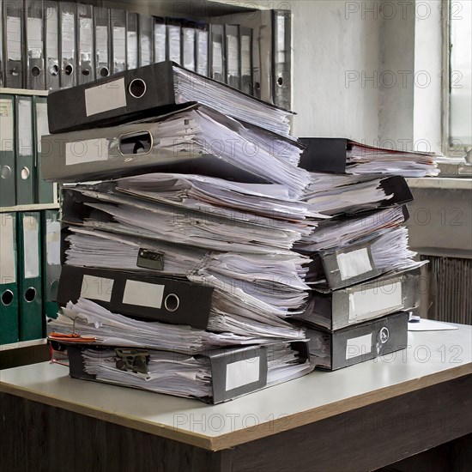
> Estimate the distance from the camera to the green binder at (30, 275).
About 3.36 m.
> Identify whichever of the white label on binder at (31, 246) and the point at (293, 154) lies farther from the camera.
The white label on binder at (31, 246).
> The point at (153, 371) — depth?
About 1.96 m.
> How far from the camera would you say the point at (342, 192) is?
About 2.17 m.
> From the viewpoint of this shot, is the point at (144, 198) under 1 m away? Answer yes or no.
No.
